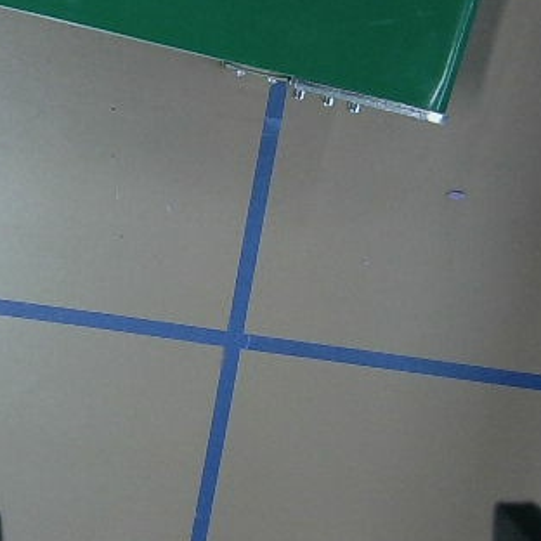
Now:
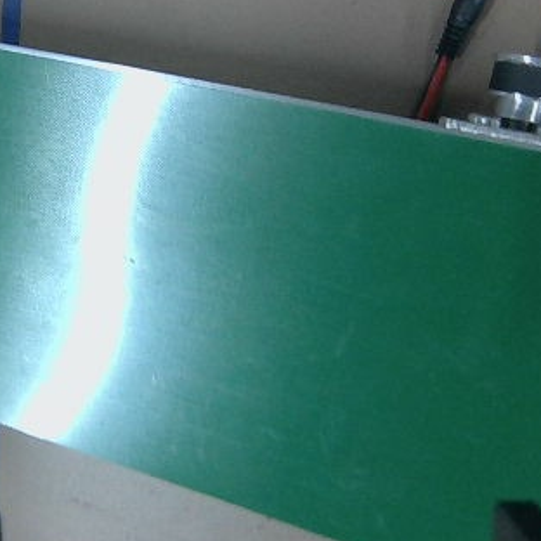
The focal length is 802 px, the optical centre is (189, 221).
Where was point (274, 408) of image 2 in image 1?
out of view
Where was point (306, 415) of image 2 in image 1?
out of view
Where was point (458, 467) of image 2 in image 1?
out of view
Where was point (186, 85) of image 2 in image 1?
out of view
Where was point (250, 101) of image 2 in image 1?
out of view
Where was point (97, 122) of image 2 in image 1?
out of view
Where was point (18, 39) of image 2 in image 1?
out of view
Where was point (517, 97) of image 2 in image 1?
out of view
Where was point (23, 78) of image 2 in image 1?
out of view
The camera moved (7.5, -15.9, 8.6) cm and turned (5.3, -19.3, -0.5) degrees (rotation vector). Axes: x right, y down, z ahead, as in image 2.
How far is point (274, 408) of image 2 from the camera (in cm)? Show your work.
Same point in image 1: out of view, so can't triangulate
Depth by eye ≈ 28.6 cm
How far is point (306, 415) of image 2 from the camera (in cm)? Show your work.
Same point in image 1: out of view, so can't triangulate
Depth by eye ≈ 28.3 cm
